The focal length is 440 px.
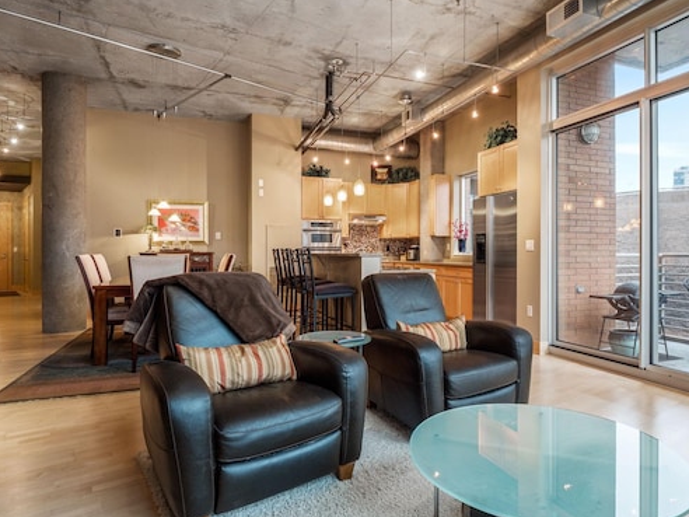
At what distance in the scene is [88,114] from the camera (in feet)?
23.8

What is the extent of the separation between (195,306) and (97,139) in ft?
20.2

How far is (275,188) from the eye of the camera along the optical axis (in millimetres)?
7739

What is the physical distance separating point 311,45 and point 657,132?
3.72 m

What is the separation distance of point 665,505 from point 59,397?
3894 millimetres

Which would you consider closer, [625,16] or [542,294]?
[625,16]

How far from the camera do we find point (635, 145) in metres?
3.95

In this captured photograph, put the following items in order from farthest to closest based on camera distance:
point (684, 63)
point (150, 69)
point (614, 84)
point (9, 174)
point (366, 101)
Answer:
point (9, 174) → point (366, 101) → point (150, 69) → point (614, 84) → point (684, 63)

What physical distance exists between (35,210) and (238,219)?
6.11 metres

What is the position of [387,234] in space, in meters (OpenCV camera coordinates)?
(0.87, -0.48, 8.64)

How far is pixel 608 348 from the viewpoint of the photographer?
4390mm

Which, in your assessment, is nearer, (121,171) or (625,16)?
(625,16)

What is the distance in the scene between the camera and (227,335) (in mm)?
2526

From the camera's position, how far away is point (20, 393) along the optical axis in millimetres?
3617

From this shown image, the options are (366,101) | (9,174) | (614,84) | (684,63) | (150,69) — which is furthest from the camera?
(9,174)

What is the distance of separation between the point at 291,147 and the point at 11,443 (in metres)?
6.07

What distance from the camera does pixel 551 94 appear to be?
4.72 m

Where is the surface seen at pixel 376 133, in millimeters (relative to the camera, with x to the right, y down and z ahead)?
(665, -2542, 8820)

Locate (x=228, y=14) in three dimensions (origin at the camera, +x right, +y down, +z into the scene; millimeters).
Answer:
(-1142, -2445, 4434)

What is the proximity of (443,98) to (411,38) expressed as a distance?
48.9 inches

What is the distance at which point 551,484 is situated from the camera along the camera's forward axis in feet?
4.65

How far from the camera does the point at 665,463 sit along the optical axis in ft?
5.02

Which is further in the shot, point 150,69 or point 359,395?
point 150,69
